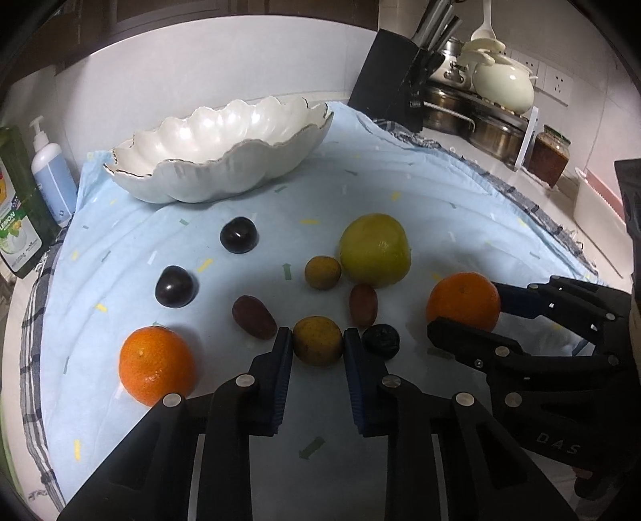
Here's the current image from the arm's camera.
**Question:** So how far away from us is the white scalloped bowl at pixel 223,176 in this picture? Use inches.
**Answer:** About 7.3 in

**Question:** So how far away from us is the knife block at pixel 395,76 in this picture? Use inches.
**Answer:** About 13.8 in

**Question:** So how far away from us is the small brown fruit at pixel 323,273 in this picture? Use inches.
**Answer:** About 6.1 in

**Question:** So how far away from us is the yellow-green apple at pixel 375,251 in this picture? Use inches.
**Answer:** About 5.5 in

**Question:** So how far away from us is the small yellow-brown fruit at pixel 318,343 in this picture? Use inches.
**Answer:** About 4.5 in

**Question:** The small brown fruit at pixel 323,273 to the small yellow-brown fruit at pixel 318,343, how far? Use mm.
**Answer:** About 54 mm

